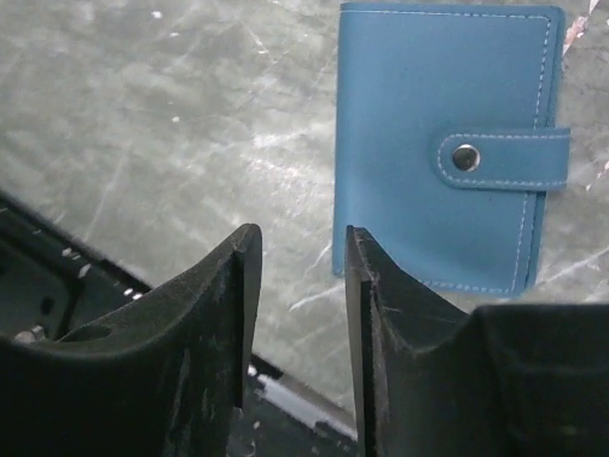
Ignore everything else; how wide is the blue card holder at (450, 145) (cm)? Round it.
8 cm
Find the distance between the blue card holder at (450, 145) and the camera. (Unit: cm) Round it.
18 cm
